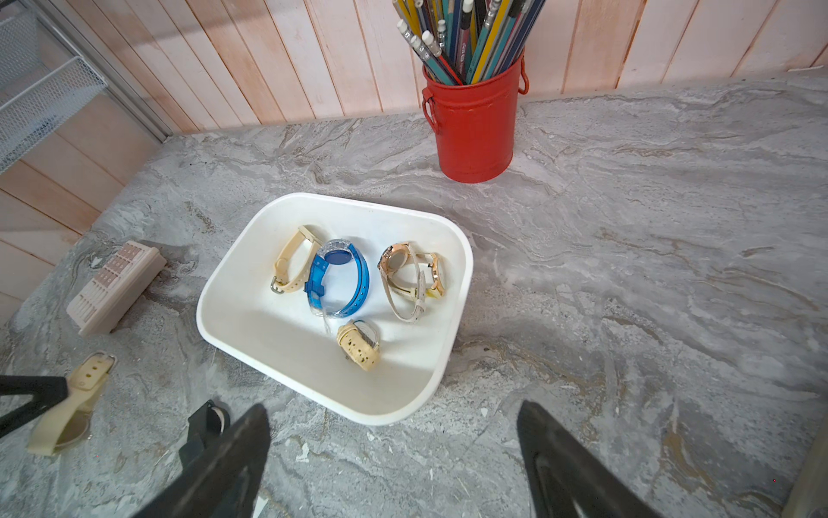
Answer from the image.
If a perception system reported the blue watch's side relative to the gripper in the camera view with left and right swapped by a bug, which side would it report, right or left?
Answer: right
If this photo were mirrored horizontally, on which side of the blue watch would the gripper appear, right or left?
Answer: left
